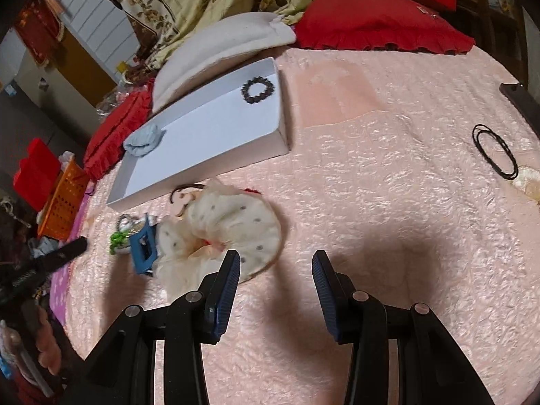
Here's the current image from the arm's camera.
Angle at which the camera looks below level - 53 deg
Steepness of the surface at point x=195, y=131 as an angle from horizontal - 1 deg
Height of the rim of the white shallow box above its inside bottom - 2.9 cm
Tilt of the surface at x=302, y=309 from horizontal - 0 deg
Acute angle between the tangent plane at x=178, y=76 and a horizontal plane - 45 deg
